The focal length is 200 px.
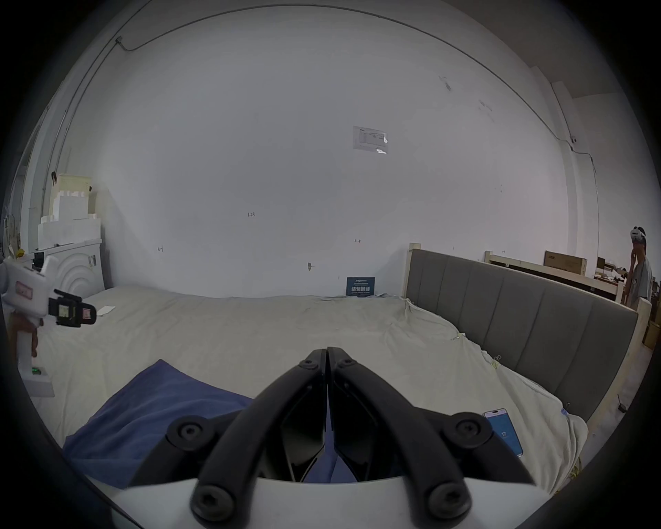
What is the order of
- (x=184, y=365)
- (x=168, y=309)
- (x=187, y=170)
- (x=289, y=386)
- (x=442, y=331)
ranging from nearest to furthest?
1. (x=289, y=386)
2. (x=184, y=365)
3. (x=442, y=331)
4. (x=168, y=309)
5. (x=187, y=170)

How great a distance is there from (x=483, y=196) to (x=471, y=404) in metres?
1.539

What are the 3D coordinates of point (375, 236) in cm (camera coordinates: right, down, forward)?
(26.0, -17.1, 112.5)

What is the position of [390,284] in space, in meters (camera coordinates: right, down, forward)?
(0.376, 0.121, 1.194)

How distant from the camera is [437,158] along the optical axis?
3.586ft

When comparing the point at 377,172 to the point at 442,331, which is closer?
the point at 442,331

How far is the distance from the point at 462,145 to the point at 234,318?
1.864m

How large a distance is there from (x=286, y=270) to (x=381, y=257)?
56.4cm

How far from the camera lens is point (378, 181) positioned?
1070 millimetres

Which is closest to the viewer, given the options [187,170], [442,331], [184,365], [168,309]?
[184,365]

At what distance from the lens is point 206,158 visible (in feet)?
2.920

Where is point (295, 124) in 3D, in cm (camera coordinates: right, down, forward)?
(-20.3, -81.6, 93.7)

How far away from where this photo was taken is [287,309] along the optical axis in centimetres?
88.3

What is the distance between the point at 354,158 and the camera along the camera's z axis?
102.6 centimetres

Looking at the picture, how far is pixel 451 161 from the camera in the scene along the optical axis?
43.73 inches

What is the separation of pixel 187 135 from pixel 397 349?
1.581 meters

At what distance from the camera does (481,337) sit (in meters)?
0.509

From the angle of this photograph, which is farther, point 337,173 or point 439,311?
point 337,173

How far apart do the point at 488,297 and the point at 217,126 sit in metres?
1.577

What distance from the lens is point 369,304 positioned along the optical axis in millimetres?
961

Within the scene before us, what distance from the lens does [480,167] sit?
115.3 cm

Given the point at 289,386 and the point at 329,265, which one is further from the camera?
the point at 329,265

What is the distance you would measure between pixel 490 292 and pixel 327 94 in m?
1.345
